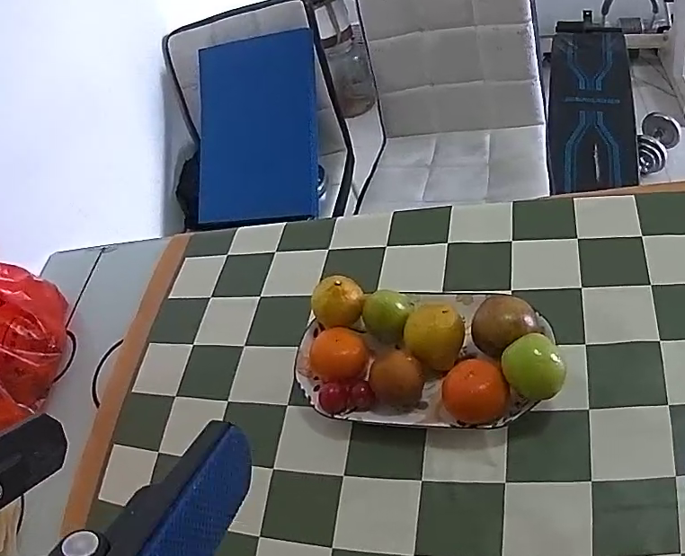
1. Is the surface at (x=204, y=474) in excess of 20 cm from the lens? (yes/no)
No.
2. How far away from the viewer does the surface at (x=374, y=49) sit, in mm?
1204 mm.
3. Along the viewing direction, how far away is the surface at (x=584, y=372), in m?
0.510 m.
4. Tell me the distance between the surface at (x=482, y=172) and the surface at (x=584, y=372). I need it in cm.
75.3 cm.
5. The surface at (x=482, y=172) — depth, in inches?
46.6 in.
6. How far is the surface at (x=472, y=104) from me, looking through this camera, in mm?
1239 mm.
